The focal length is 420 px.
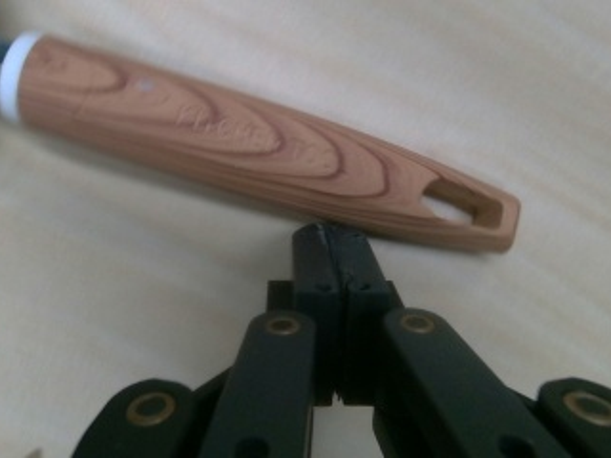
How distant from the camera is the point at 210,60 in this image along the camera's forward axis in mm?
119

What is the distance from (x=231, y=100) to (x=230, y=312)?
2.38 inches

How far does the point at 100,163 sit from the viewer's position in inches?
4.48

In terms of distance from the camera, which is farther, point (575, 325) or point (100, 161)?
point (575, 325)

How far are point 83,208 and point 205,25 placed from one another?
63 millimetres

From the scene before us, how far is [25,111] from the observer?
0.340 ft

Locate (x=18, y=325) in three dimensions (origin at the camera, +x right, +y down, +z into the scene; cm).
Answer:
(-8.1, 2.7, 11.2)

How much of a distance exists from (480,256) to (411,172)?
38 millimetres

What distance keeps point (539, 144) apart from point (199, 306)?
11.8cm

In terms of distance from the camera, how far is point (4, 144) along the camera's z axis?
109 mm

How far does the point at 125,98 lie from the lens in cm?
10.5

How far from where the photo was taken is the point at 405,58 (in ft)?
0.417

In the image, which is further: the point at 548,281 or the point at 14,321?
the point at 548,281

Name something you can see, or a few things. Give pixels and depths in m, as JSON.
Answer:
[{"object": "wooden-handled strainer", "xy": [266, 144], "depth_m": 0.112}]

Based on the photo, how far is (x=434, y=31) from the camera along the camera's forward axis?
0.419 feet

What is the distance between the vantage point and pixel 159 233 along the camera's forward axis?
117 mm

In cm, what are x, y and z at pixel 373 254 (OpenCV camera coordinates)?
(1.4, 0.6, 8.9)
